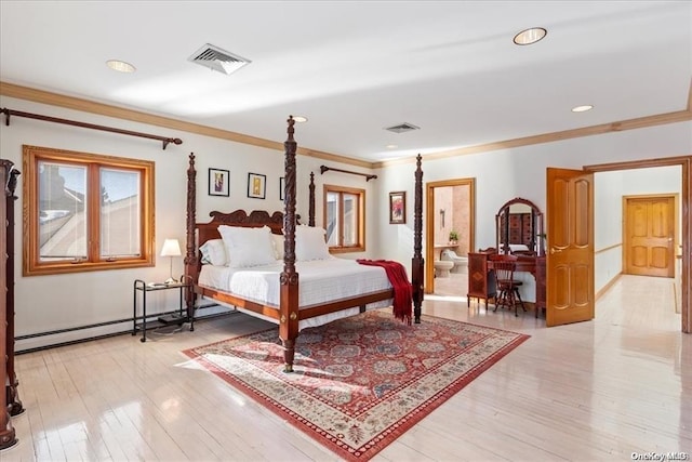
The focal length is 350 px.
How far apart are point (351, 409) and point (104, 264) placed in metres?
3.28

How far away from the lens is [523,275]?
5.38m

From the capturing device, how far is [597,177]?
6195mm

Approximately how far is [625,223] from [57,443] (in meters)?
11.1

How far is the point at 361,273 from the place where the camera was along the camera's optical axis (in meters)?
3.89

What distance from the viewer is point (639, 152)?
4.41 meters

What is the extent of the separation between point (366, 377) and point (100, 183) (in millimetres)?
3602

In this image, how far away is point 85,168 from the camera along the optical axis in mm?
3916

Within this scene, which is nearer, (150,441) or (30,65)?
(150,441)

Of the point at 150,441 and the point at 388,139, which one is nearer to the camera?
the point at 150,441

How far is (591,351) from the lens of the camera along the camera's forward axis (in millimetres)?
3559

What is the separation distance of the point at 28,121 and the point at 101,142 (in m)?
0.61

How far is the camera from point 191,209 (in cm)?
454

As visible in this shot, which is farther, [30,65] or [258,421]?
[30,65]

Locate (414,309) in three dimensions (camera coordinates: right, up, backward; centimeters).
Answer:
(89, -102, -457)

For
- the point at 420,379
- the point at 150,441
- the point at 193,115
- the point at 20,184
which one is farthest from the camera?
the point at 193,115

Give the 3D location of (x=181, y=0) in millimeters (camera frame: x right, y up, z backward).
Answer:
(-978, 1365, -2096)

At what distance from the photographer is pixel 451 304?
5.77 meters

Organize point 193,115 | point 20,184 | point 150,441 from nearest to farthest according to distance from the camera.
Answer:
point 150,441, point 20,184, point 193,115

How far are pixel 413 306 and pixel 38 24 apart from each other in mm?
4588

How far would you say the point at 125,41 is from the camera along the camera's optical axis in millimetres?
2594

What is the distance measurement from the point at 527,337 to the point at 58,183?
5.41 meters

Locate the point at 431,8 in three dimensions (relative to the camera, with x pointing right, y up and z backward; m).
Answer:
(0.53, 1.36, -2.17)
